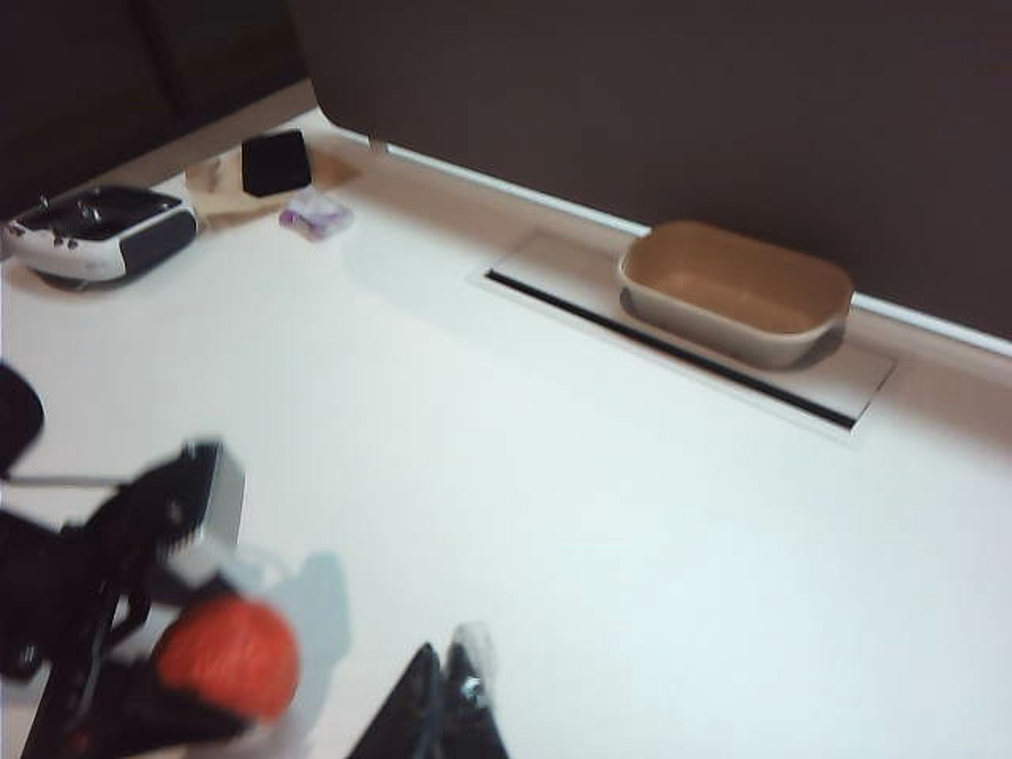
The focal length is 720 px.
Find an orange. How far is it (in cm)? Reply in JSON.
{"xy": [230, 649], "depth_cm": 36.0}
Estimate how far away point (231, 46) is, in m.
3.08
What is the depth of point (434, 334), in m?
0.67
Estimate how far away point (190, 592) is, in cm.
38.7
